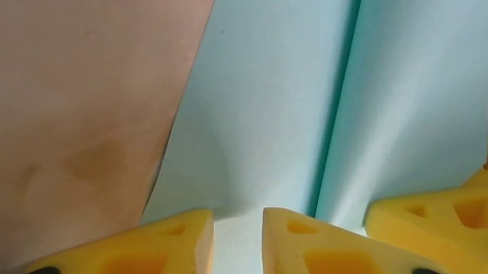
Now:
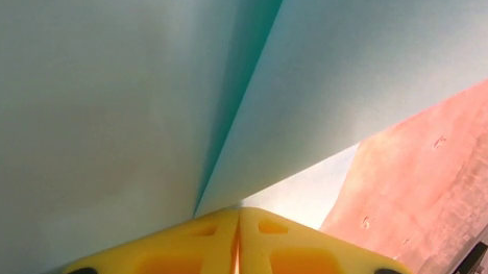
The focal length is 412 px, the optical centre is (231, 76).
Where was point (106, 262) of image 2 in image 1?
on the gripper
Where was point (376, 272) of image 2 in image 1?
on the gripper
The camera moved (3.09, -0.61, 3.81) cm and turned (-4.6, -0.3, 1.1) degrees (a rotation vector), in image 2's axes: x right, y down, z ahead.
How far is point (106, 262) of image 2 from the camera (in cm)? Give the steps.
In image 1: it moves with the camera, so can't triangulate
Estimated depth ≈ 6.5 cm
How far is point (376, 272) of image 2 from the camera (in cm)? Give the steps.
In image 1: it moves with the camera, so can't triangulate
Estimated depth ≈ 6.2 cm
